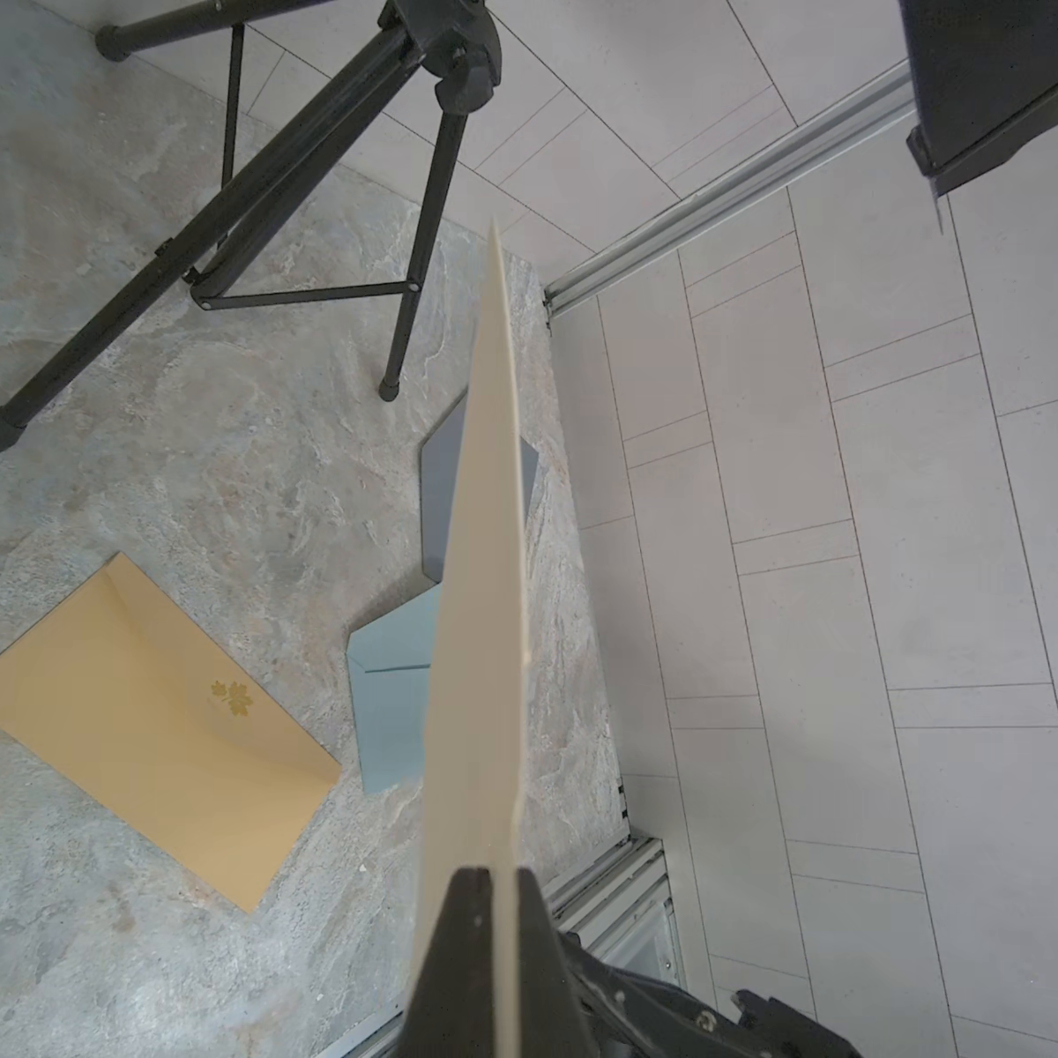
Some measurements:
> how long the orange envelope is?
approx. 21.7 cm
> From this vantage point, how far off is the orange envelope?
approx. 36.8 cm
